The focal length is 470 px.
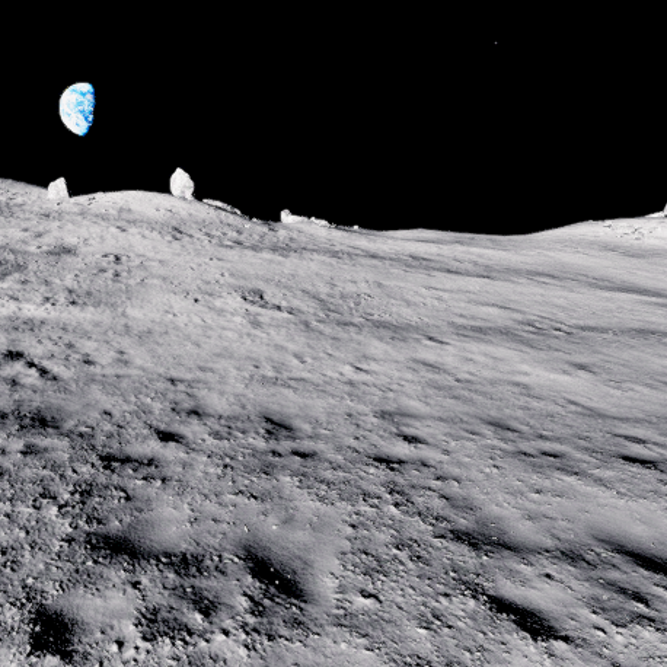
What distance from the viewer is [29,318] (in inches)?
614

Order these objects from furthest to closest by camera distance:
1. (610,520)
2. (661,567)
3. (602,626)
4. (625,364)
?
(625,364) → (610,520) → (661,567) → (602,626)

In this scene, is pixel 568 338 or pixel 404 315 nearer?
pixel 568 338

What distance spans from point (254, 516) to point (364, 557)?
57.4 inches

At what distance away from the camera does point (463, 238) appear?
58.0m

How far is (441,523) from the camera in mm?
5471

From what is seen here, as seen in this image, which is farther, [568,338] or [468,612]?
[568,338]

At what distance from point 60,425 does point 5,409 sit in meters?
1.49

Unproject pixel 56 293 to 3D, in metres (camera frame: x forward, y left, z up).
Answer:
(18.73, 11.22, 1.55)

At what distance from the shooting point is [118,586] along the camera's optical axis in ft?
13.5

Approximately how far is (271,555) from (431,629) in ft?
5.76

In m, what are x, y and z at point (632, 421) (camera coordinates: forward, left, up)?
(9.39, -5.98, -1.80)

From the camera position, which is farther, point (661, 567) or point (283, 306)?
point (283, 306)

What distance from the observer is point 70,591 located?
400cm

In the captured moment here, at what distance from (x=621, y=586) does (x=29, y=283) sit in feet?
74.4

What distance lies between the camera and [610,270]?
126ft

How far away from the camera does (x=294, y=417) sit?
876 cm

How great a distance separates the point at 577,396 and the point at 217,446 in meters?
8.25

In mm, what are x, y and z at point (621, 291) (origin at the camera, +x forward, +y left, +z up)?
(27987, -16630, 2253)

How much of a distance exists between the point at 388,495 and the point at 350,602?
6.79ft

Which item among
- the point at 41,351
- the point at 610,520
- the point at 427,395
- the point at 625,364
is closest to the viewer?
the point at 610,520

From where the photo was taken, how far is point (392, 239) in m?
48.6

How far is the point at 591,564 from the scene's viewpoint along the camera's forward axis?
486 centimetres
